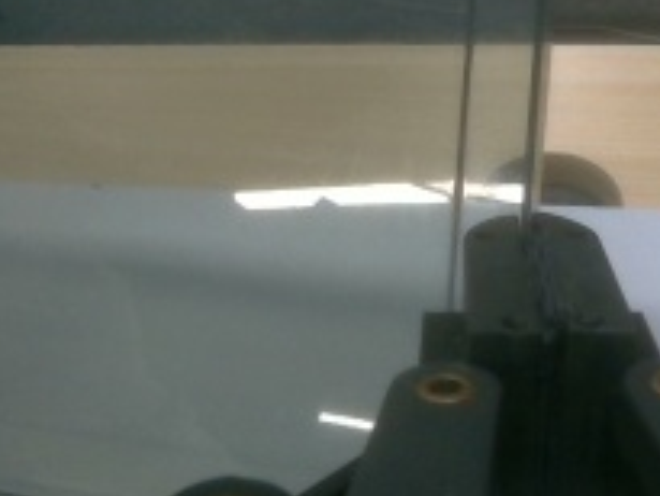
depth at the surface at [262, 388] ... 18.7 cm
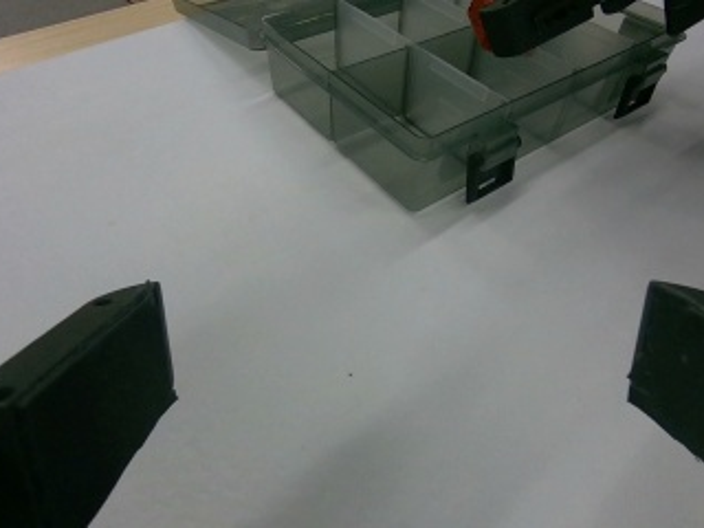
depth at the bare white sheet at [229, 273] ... 19.5 cm
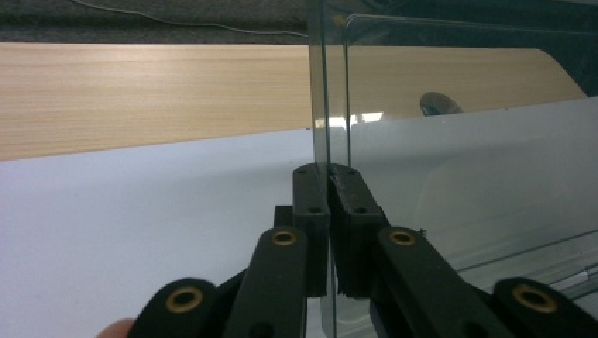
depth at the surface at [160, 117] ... 19.9 cm
